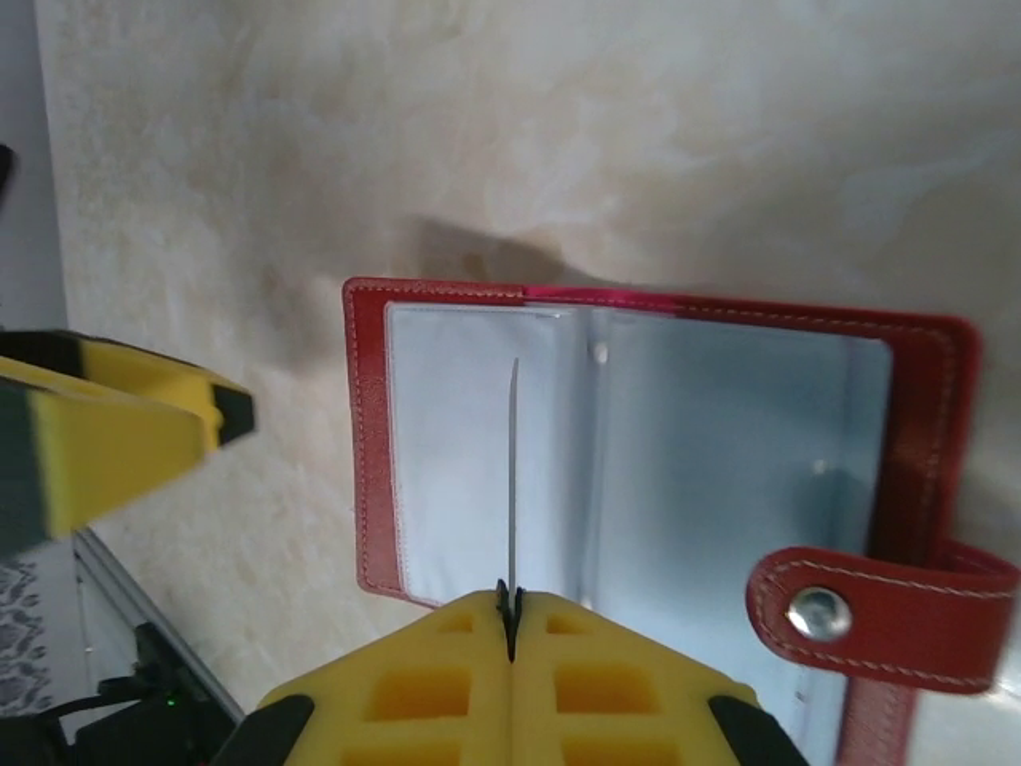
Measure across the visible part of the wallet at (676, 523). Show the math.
Physical size: about 16.1 cm
Endpoints: (357, 497), (975, 549)
Apparent size = sqrt((975 - 357)^2 + (549 - 497)^2) = 620 px
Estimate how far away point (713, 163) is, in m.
0.14
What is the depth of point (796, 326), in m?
0.12
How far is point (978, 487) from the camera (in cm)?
11.3
